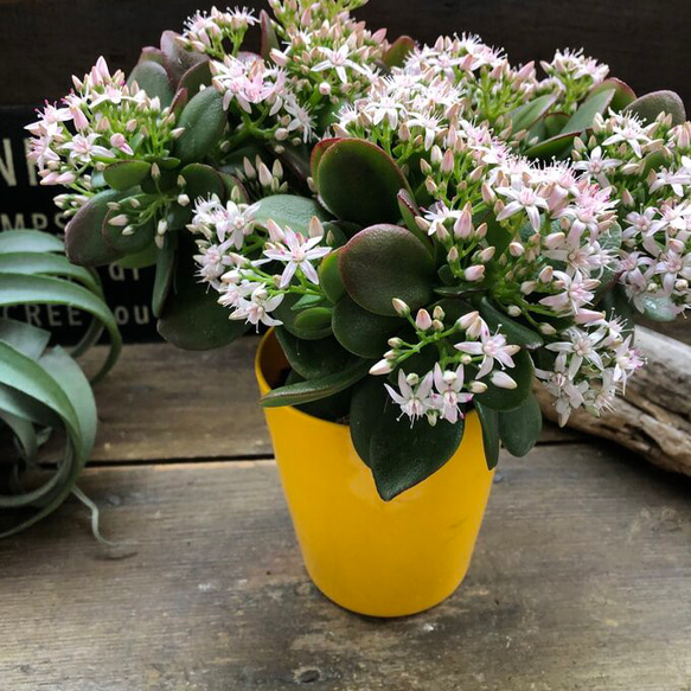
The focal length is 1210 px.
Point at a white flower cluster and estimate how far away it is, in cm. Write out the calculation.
Pixel: (97, 132)
Opposite edges: (37, 165), (158, 98)
Size in pixels = sqrt((158 - 37)**2 + (165 - 98)**2) = 138 px
Physical size ~ 7.0 cm
Depth = focal length * physical size / size in pixels = 1210 * 7.0 / 138 = 61.4 cm
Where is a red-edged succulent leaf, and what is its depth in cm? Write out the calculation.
Pixel: (359, 181)
Opposite edges: (324, 152), (400, 216)
Size in pixels = sqrt((400 - 324)**2 + (216 - 152)**2) = 99 px
Physical size ~ 4.9 cm
Depth = focal length * physical size / size in pixels = 1210 * 4.9 / 99 = 59.9 cm
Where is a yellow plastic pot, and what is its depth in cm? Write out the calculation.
Pixel: (371, 525)
Opposite edges: (255, 369), (456, 587)
Size in pixels = sqrt((456 - 255)**2 + (587 - 369)**2) = 297 px
Physical size ~ 17.4 cm
Depth = focal length * physical size / size in pixels = 1210 * 17.4 / 297 = 70.9 cm
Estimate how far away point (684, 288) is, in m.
0.59
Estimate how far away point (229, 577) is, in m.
0.77
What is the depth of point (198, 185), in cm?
64.0
